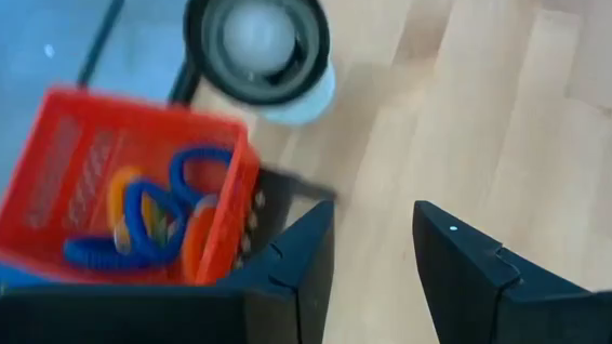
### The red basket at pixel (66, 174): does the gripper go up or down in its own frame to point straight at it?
down

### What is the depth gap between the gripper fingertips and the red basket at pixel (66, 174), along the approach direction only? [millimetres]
approximately 136 millimetres

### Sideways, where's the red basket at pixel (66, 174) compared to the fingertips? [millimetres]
211 millimetres to the left

